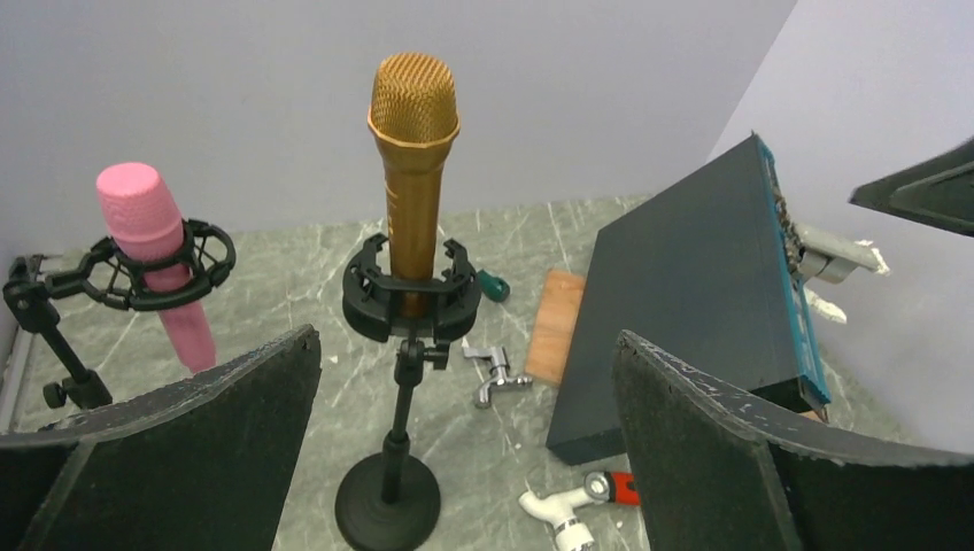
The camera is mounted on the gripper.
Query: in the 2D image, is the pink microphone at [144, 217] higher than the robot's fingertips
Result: Yes.
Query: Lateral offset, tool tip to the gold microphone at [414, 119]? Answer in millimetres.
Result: Something like 31 mm left.
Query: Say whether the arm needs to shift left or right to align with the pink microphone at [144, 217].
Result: Left, as far as I can tell.
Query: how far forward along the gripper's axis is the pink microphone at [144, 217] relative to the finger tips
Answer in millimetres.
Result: Something like 156 mm.
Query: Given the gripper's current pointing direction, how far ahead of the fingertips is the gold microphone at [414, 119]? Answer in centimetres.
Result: About 13.9 cm.
